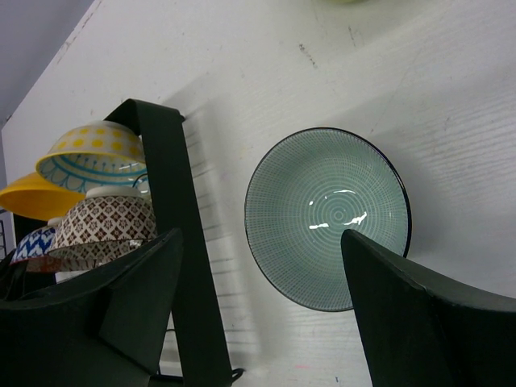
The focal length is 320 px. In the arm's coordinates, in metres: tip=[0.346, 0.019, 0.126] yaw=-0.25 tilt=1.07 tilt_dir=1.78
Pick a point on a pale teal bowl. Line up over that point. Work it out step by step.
Pale teal bowl: pixel (327, 217)
Where the gripper would land: (356, 226)
Error right in the picture ≈ -0.020 m
Error up in the picture ≈ 0.006 m
Picture right, in the arm's axes = (cos(yaw), sin(yaw)) = (cos(-0.25), sin(-0.25)) = (0.969, -0.247)
Picture up, in the arm's axes = (-sin(yaw), cos(yaw)) = (0.247, 0.969)
Move = error right × picture right + error up × picture up = -0.020 × (0.969, -0.247) + 0.006 × (0.247, 0.969) = (-0.018, 0.011) m
New position = tip + move = (0.346, 0.019) + (-0.018, 0.011) = (0.328, 0.030) m
Length of the move = √((-0.018)² + 0.011²) = 0.021 m
Lined up before the move (within 0.02 m)? 0.021 ≥ 0.02, so no
